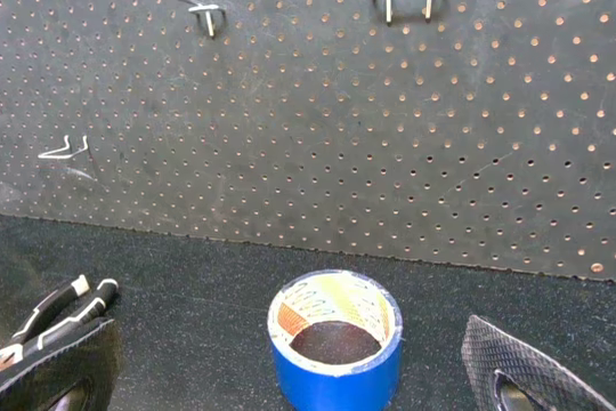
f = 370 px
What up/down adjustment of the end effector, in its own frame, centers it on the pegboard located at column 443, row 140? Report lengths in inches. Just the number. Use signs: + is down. 1.0
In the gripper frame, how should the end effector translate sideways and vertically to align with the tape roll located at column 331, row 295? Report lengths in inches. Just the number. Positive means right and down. 1.1, 4.9
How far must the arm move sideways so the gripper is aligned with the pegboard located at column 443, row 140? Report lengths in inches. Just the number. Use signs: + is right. 4.8
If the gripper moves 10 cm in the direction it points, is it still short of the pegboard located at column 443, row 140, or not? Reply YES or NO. YES
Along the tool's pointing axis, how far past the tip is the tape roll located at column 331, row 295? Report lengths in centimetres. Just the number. 15.2
